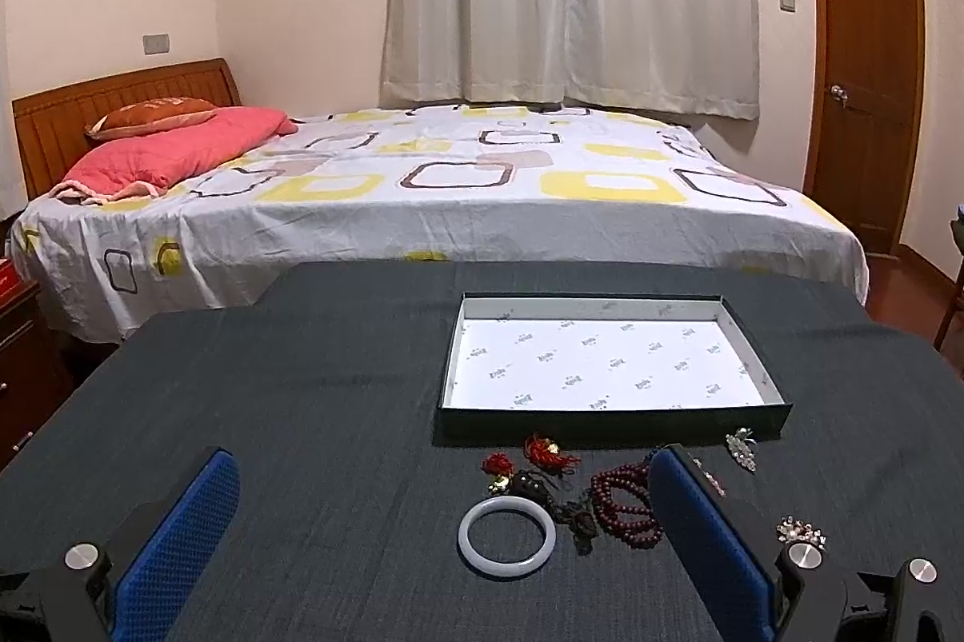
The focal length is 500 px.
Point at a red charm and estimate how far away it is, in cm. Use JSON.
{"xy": [539, 448], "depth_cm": 38.7}
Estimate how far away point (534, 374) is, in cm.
48.8
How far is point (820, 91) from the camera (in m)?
1.65
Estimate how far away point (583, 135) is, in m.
1.36
